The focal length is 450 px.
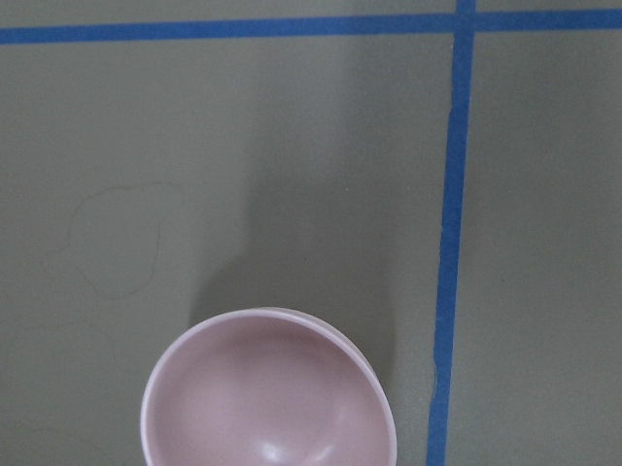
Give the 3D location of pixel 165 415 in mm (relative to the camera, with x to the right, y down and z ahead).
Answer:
(-74, 94, 228)

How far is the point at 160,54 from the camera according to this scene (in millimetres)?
264

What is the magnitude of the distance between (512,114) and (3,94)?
30.5 centimetres

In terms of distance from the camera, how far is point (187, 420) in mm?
240

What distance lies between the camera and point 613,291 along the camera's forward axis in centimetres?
23.2

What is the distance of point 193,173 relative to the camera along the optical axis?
10.45 inches

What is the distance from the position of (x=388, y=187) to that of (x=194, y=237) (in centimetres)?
11.7

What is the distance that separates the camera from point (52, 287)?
0.285 metres

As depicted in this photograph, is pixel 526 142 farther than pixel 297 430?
No

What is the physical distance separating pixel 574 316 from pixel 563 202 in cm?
6.0

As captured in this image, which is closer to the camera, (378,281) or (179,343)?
(179,343)

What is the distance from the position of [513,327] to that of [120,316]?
0.231 metres

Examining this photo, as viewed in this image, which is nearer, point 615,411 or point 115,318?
point 615,411

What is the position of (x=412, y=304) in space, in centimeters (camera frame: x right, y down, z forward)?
(5.6, 4.0, 24.9)

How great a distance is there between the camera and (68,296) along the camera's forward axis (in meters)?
0.284

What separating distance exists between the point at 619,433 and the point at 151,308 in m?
0.271

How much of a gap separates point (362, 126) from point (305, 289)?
0.319ft

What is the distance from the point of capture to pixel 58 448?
0.292 meters

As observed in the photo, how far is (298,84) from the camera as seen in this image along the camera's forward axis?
25.2cm

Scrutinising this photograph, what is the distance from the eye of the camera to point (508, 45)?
0.232 metres

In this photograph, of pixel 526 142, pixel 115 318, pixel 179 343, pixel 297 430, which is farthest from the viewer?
pixel 115 318

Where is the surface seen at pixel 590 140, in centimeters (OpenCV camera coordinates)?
(14.3, -4.7, 22.9)

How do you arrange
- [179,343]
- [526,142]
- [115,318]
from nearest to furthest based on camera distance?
[179,343] → [526,142] → [115,318]
